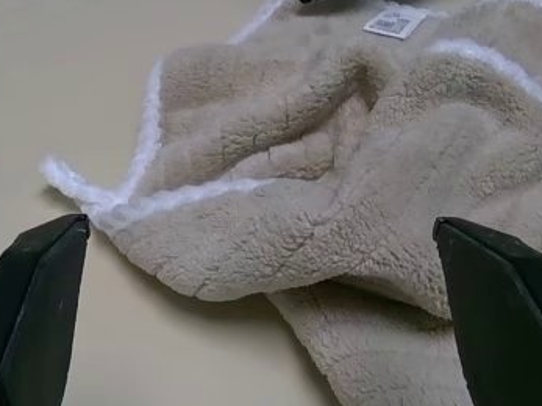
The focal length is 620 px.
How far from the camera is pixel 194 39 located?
1.229 ft

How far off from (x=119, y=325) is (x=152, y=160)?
85mm

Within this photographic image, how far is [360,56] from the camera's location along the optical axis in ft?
0.839

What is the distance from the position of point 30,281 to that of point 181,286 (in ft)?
0.406

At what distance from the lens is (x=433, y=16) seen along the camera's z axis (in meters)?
0.365

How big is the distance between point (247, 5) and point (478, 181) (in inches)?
9.39

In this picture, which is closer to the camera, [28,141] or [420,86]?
[420,86]

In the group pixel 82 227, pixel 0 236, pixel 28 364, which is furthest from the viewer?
pixel 0 236

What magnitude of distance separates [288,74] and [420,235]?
0.124 m

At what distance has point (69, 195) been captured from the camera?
0.871 feet

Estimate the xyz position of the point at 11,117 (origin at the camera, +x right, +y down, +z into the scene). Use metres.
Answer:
(-0.142, -0.047, 0.323)

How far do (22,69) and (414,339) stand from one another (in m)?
0.286

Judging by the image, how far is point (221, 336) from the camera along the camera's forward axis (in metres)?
0.216

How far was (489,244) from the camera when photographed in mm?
110

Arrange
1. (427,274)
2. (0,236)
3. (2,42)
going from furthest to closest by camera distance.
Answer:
1. (2,42)
2. (0,236)
3. (427,274)

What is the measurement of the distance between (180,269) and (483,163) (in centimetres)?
11.1

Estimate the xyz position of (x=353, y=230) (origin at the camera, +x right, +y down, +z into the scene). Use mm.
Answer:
(25, 8, 194)

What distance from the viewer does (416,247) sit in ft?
0.639

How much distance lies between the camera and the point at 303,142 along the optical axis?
0.265 metres

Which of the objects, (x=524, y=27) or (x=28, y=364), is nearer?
(x=28, y=364)

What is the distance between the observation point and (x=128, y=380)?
206 millimetres

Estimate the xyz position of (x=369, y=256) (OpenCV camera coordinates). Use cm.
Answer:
(2.9, 1.6, 18.9)

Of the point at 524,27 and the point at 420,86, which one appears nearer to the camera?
the point at 420,86
